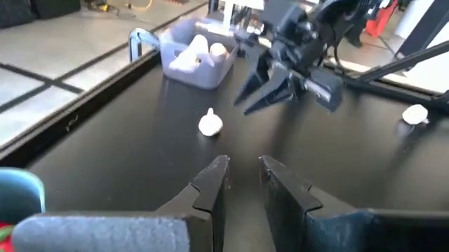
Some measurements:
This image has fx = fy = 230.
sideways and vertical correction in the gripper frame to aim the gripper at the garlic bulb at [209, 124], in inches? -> left 1.5 inches, then down 2.4 inches
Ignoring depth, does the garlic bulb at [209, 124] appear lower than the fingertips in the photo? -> no
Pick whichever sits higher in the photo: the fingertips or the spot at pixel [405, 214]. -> the fingertips
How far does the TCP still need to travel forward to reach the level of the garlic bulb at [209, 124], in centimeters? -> around 24.3 centimeters
